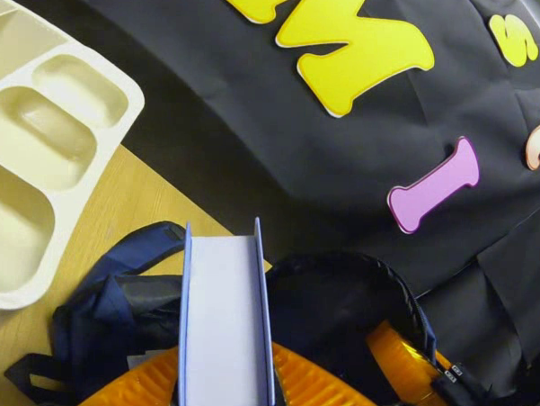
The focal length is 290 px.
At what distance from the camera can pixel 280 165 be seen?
19.20 inches

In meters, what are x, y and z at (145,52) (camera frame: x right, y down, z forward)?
(-0.170, -0.256, 0.338)

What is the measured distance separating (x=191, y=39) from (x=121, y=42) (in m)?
0.105

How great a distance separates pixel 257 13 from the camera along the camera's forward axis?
0.341 m

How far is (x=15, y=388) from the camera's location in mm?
106

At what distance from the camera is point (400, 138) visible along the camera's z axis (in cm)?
48.6

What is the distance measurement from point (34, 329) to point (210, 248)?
0.191 metres

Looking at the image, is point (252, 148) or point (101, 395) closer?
point (101, 395)

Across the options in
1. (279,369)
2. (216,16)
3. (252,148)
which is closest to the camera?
(279,369)

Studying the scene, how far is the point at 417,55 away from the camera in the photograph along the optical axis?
1.334 ft

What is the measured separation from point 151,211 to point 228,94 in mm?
237

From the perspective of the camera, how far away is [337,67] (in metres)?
0.406

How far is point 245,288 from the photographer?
12.8 centimetres

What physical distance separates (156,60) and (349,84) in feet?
0.978

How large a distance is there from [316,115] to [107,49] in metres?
0.348

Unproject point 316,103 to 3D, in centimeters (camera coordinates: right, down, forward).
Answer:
(7.8, -18.0, 43.3)

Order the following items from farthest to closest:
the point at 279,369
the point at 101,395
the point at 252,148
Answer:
the point at 252,148, the point at 279,369, the point at 101,395

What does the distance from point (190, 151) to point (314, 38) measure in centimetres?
29.0

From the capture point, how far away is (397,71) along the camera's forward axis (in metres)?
0.420

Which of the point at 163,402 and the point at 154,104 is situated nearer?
the point at 163,402

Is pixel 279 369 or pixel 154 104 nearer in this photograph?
pixel 279 369

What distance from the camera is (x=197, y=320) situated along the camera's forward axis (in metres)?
0.113

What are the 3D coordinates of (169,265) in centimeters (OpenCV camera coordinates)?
(-14.9, 10.4, 39.9)
